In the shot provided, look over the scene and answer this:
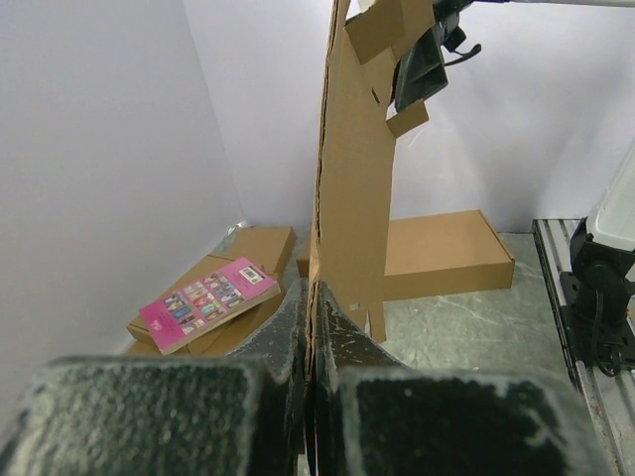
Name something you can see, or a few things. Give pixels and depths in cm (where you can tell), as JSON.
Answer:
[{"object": "sheet", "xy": [352, 189]}, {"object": "pink card", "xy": [203, 298], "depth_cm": 62.5}]

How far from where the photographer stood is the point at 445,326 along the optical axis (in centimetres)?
62.4

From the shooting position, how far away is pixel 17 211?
0.53m

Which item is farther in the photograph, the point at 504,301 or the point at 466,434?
the point at 504,301

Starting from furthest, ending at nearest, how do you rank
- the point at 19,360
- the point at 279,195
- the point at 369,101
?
1. the point at 279,195
2. the point at 19,360
3. the point at 369,101

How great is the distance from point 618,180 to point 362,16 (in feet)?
1.28

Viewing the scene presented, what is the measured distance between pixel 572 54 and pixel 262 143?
63.9 cm

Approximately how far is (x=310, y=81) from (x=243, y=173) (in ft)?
0.97

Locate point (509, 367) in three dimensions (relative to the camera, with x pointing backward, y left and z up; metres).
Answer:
(-0.540, -0.271, -0.178)

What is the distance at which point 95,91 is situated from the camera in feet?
2.08

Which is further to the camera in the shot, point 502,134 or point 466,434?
point 502,134

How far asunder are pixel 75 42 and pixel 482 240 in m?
0.75

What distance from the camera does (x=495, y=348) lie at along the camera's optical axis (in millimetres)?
573

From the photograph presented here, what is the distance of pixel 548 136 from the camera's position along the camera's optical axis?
2.433 feet

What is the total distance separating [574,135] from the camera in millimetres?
728

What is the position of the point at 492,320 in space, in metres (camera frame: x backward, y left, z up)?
(-0.618, -0.282, -0.128)

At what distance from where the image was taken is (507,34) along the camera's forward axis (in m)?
0.67

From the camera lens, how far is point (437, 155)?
822 millimetres
